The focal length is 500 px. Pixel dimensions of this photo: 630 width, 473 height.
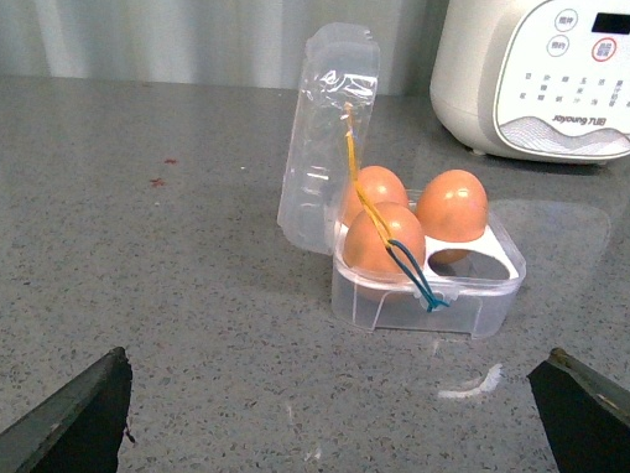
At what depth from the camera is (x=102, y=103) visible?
60.2 centimetres

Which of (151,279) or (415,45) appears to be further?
(415,45)

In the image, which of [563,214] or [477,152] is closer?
[563,214]

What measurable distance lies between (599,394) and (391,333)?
7.02 inches

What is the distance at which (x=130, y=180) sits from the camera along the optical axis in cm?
40.4

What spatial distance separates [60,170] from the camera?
0.41m

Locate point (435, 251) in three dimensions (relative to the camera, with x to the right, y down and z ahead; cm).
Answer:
(6.8, 0.9, 28.3)

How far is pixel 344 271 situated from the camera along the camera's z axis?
9.96 inches

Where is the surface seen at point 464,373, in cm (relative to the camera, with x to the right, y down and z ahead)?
(7.3, 6.7, 24.1)

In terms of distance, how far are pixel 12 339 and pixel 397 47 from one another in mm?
616

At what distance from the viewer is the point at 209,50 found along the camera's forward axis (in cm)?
68.6

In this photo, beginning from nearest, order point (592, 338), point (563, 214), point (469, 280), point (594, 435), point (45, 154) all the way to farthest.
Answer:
point (594, 435)
point (469, 280)
point (592, 338)
point (563, 214)
point (45, 154)

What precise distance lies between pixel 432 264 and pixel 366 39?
13.3cm

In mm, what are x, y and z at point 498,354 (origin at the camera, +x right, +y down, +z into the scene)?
(94, 61, 255)

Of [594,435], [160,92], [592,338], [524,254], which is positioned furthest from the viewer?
[160,92]

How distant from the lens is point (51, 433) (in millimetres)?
70

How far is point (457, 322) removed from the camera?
0.26 metres

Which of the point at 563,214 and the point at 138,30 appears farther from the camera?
the point at 138,30

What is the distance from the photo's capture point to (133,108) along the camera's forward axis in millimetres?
590

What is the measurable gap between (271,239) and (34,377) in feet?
0.56

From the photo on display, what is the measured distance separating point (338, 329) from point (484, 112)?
298 millimetres

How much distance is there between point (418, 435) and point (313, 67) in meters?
0.16

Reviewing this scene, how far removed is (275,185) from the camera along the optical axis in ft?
1.37
